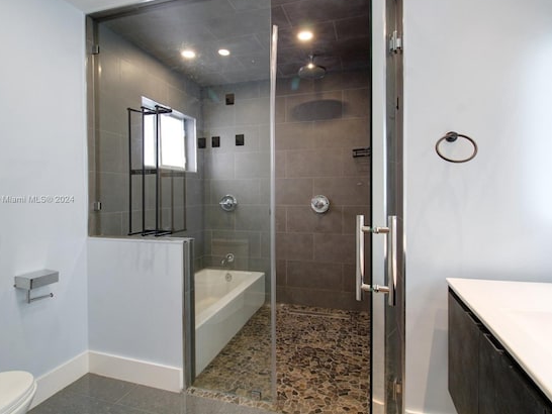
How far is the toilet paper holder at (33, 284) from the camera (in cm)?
175.5
